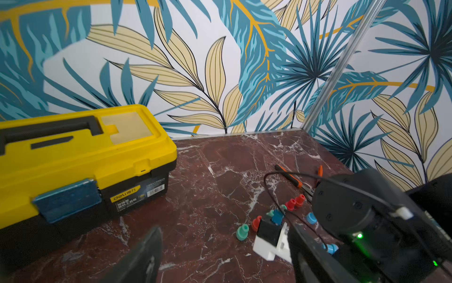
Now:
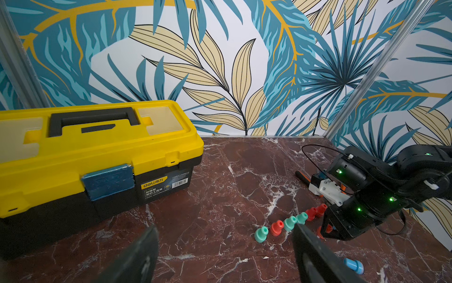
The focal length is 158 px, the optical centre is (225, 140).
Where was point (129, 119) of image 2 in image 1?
[90, 129]
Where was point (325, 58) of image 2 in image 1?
[296, 53]
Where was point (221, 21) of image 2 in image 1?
[188, 19]
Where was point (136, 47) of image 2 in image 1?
[95, 49]
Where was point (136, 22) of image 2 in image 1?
[93, 22]
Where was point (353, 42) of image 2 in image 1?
[320, 36]
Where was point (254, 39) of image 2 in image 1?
[224, 37]
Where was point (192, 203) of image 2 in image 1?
[171, 210]
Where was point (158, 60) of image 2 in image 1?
[123, 62]
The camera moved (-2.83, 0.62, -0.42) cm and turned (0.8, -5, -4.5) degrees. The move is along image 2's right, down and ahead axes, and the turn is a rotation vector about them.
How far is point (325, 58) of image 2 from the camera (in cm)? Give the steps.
In image 1: (296, 53)
Lens distortion: small, but non-square pixels can throw off triangulation
Depth by eye ~ 63.2 cm
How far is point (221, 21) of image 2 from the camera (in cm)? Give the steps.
In image 1: (188, 19)
Lens distortion: small, but non-square pixels can throw off triangulation
Depth by eye ~ 44.9 cm
